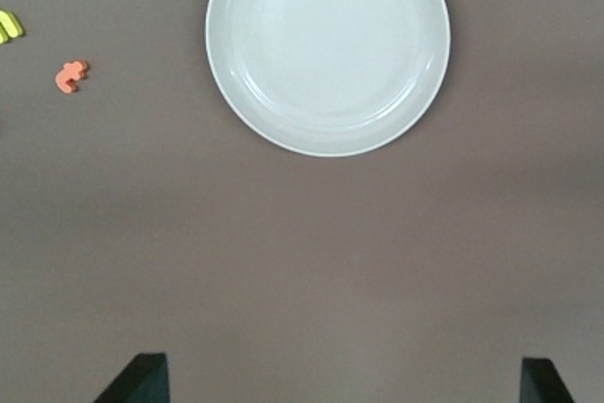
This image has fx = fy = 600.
Input: left shift needed to align gripper with the plate at (329, 30)?
Output: yes
Input: how far forward must the claw go to be level with the plate at (329, 30)
Give it in metres. Digits only.
Output: 0.356
Input: In this wrist-cam shot, should you move up or down to point straight at the plate at (329, 30)?
Output: up
